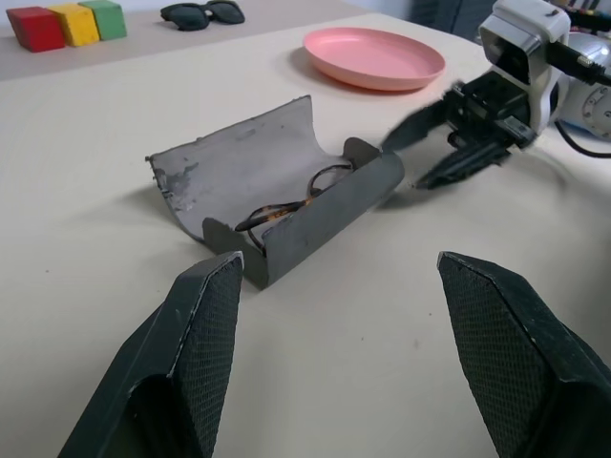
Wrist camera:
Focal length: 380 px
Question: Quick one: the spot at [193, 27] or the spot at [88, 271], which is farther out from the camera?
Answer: spot at [193, 27]

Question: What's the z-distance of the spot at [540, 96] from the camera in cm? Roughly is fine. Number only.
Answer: 27

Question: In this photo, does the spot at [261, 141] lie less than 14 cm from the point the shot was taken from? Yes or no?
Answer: no

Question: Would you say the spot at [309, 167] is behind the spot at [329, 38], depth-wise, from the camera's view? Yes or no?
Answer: no

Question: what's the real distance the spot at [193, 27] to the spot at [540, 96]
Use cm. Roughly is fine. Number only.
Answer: 52

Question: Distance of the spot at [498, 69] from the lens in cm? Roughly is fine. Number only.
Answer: 28

